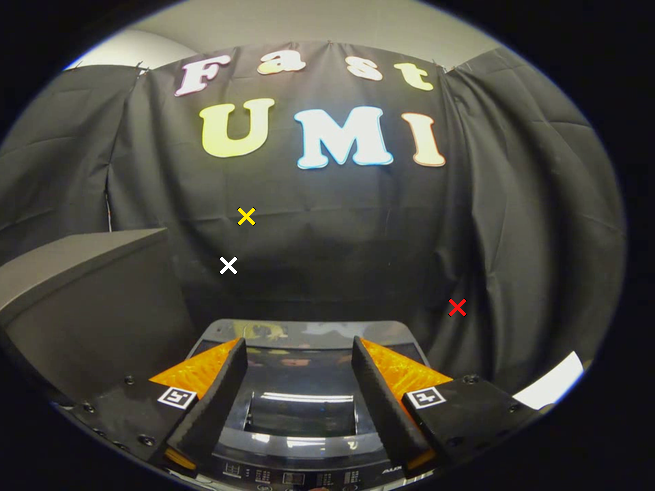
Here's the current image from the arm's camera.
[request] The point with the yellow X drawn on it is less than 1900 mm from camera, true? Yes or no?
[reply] Yes
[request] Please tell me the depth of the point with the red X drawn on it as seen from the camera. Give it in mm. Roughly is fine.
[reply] 859
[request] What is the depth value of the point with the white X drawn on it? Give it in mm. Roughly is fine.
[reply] 816
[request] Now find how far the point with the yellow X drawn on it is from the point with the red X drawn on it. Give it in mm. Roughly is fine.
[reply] 1000
